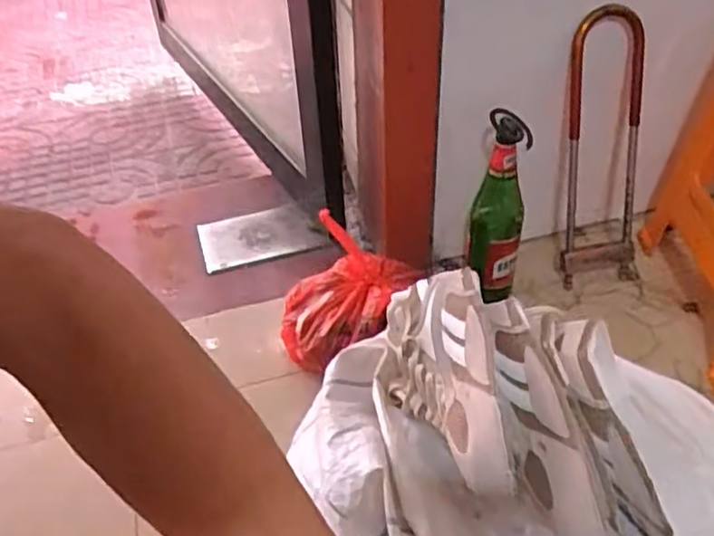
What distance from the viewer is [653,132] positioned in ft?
3.56

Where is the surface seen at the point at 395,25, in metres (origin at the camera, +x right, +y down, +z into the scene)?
(0.051, -0.318, 0.896)

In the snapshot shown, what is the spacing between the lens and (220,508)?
0.23 m

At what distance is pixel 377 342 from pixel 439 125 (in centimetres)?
47.9

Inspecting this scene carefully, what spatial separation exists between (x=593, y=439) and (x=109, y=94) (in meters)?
1.17

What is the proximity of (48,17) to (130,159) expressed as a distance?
1.941ft

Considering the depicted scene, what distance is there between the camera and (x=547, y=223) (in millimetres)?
1157

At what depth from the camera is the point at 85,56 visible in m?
1.45

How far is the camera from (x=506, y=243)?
885 mm

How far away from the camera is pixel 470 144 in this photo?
1.14 metres

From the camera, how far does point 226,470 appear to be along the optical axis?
231mm

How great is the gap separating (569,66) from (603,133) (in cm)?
12.9

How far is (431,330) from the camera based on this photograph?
2.197ft

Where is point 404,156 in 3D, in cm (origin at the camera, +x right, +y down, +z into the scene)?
(8.2, -19.3, 117.5)

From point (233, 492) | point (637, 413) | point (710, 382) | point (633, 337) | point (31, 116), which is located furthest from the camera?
point (31, 116)

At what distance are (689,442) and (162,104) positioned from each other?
1096 millimetres

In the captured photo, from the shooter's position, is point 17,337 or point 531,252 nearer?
point 17,337

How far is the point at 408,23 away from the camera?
2.912 feet

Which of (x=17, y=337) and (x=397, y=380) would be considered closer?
(x=17, y=337)

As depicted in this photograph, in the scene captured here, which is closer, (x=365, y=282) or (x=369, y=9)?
(x=369, y=9)

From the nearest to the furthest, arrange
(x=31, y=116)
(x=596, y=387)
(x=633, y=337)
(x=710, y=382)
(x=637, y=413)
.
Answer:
1. (x=596, y=387)
2. (x=637, y=413)
3. (x=710, y=382)
4. (x=633, y=337)
5. (x=31, y=116)

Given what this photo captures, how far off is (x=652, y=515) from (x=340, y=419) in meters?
0.30

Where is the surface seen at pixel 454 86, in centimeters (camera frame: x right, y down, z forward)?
(14.8, -27.5, 103.4)
